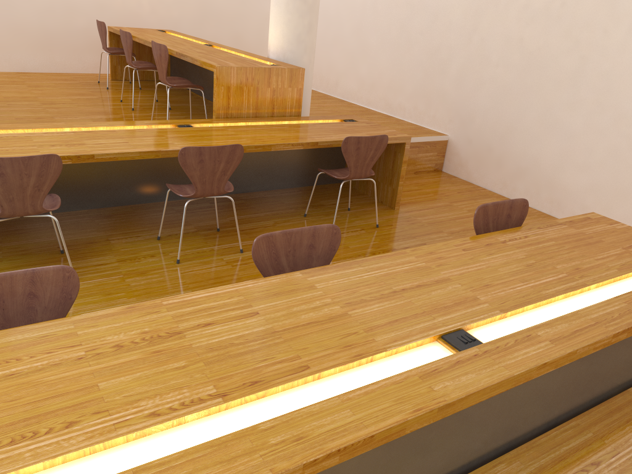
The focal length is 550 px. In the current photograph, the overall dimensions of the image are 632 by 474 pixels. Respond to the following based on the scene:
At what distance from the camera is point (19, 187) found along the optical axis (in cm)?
260

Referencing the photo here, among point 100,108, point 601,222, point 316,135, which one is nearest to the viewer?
point 601,222

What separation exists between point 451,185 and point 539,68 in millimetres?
1259

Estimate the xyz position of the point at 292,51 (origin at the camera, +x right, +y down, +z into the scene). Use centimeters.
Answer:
(-21, -161, 476)

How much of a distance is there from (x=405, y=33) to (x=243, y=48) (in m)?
2.87

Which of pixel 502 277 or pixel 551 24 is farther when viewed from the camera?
pixel 551 24

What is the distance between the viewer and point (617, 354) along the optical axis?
187cm

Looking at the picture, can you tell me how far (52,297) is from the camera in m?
1.63

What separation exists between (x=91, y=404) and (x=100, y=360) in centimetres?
17

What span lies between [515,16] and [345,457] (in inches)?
179

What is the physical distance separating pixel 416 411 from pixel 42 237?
2822 millimetres

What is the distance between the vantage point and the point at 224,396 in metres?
1.30

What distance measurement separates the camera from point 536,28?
15.0ft

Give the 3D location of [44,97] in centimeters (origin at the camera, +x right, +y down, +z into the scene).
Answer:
(-264, -136, 532)

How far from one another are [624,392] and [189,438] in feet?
5.29

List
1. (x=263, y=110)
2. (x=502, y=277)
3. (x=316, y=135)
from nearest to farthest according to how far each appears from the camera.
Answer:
(x=502, y=277), (x=316, y=135), (x=263, y=110)

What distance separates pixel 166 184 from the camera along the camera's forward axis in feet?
10.7

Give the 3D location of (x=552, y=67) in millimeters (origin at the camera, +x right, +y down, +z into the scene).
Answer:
(1945, -1392, 4498)

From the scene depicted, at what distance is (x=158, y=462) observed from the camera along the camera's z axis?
1.10 m

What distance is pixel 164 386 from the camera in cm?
131

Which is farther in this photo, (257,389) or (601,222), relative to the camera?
(601,222)

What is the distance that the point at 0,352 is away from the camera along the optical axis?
137cm

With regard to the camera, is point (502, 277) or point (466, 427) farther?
point (502, 277)
